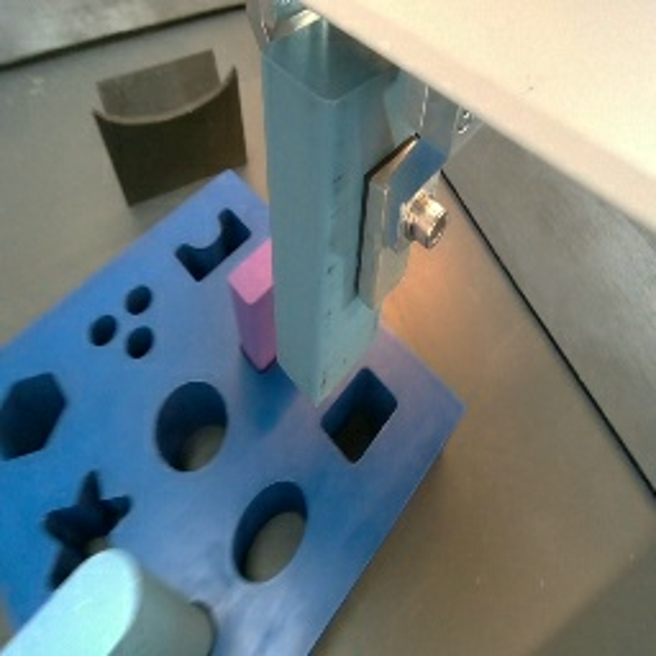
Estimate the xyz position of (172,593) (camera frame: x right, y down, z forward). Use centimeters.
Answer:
(-5.3, 7.1, 14.4)

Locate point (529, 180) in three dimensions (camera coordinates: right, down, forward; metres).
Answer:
(0.179, -0.097, 0.341)

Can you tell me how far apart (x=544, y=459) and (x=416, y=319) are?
120 millimetres

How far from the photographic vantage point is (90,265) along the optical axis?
0.348 meters

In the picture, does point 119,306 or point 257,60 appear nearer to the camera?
point 119,306

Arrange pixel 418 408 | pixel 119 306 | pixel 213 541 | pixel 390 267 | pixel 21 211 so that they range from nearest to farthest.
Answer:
1. pixel 390 267
2. pixel 213 541
3. pixel 418 408
4. pixel 119 306
5. pixel 21 211

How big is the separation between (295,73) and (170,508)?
182 mm

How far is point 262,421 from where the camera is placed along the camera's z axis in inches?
9.31

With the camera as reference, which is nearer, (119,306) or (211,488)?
(211,488)

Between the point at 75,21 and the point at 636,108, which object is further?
the point at 75,21

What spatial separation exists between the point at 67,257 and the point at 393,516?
0.320 m

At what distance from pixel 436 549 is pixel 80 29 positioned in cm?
56.7

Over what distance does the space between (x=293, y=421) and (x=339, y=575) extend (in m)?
0.068

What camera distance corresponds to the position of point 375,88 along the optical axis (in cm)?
9.9

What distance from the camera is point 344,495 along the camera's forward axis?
22.0 cm

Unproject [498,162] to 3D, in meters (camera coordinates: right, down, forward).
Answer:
(0.161, -0.114, 0.362)

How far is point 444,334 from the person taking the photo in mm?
324

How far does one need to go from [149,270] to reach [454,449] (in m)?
0.235

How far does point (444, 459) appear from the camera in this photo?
28.0 centimetres

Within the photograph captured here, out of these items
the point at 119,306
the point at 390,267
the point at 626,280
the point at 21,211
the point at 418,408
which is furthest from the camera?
the point at 21,211

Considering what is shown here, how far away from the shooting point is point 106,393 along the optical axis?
242 millimetres

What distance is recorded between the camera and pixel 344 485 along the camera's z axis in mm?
222

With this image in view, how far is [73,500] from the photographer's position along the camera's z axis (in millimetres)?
215
